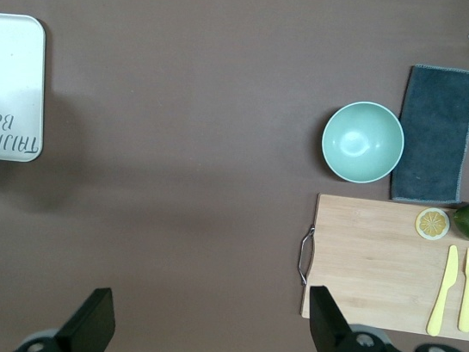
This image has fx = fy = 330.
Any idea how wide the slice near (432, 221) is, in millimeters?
~59 millimeters
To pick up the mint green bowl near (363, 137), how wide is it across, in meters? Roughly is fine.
~0.13 meters
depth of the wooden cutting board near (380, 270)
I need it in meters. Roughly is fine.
~0.60 meters
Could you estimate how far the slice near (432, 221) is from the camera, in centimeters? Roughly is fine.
~59 centimeters
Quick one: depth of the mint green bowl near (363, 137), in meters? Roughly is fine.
~0.58 meters
